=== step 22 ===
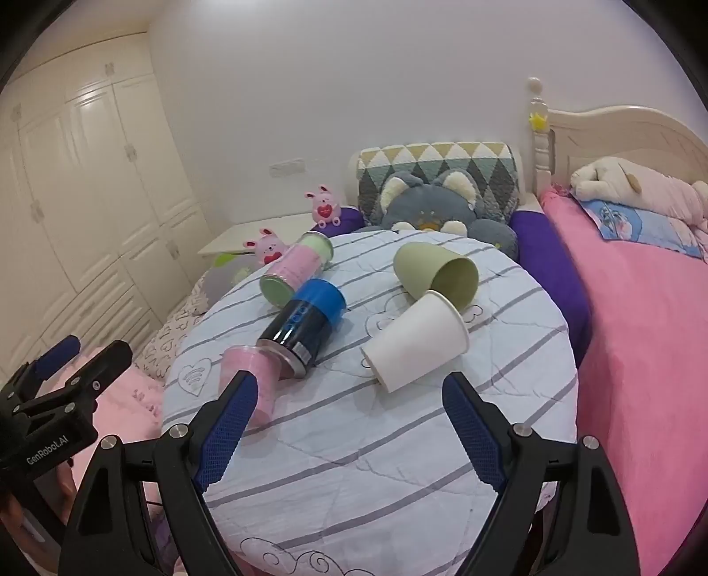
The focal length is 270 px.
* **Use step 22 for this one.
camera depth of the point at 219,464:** 7.3 centimetres
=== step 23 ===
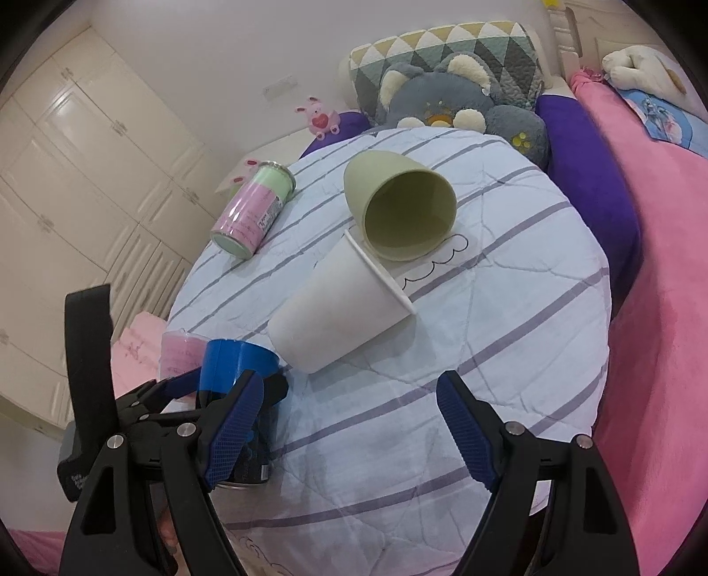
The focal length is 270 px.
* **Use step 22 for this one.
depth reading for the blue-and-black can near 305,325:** 29.1 centimetres
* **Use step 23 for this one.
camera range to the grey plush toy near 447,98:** 57.2 centimetres
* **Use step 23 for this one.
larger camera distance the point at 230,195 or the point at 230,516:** the point at 230,195
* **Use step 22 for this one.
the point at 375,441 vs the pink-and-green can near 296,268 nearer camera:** the point at 375,441
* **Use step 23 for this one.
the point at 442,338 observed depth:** 17.7 centimetres
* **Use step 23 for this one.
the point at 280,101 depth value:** 116.1 centimetres
